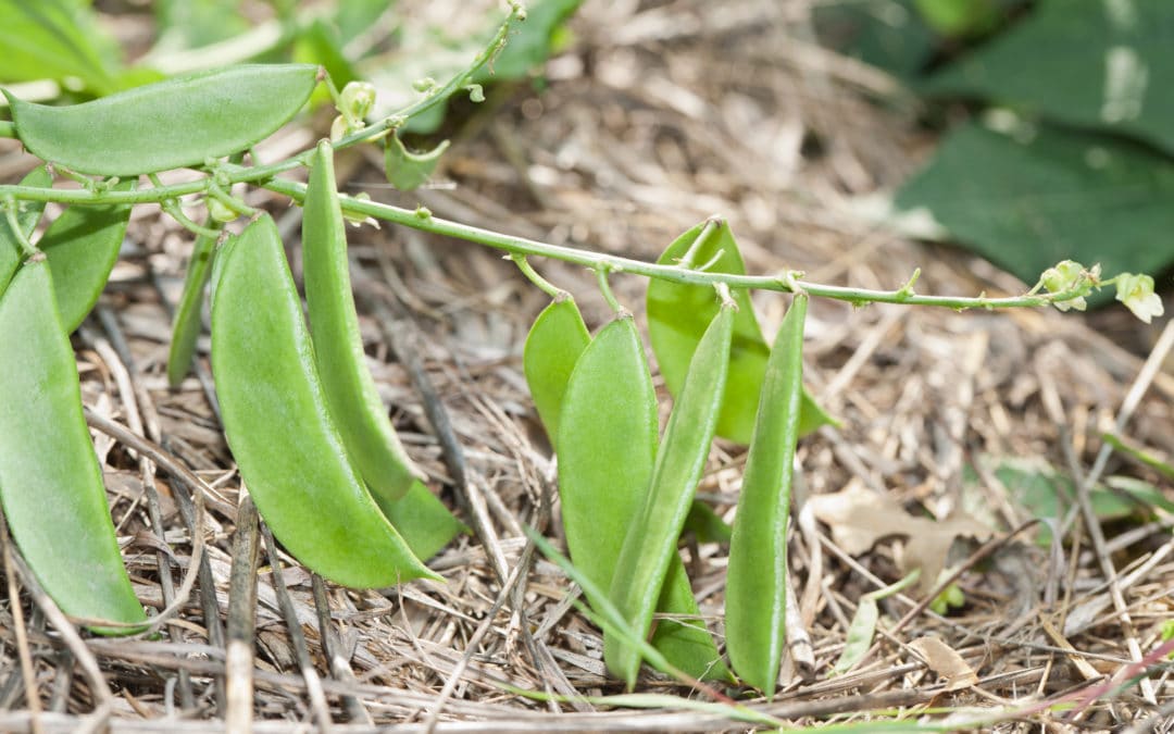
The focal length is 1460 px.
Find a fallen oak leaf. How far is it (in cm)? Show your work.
Pixel: (890, 522)
Endpoints: (808, 502), (988, 538)
Size in the image = sqrt((988 - 808)**2 + (538 - 502)**2) = 184 px
Real size ~ 4.7 cm
Depth = focal length * real size / size in the image = 1460 * 4.7 / 184 = 37.3 cm
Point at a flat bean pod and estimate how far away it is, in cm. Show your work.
Pixel: (764, 515)
Endpoints: (747, 681), (796, 297)
Size in the image = sqrt((796 - 747)**2 + (681 - 297)**2) = 387 px
Real size ~ 7.8 cm
Depth = focal length * real size / size in the image = 1460 * 7.8 / 387 = 29.4 cm
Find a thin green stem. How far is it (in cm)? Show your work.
Pixel: (669, 273)
Endpoints: (263, 185), (1073, 296)
Size in the image = sqrt((1073 - 263)**2 + (296 - 185)**2) = 818 px
Real size ~ 17.5 cm
Depth = focal length * real size / size in the image = 1460 * 17.5 / 818 = 31.2 cm
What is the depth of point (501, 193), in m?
0.472
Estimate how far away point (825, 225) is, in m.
0.499
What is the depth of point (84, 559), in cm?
29.1
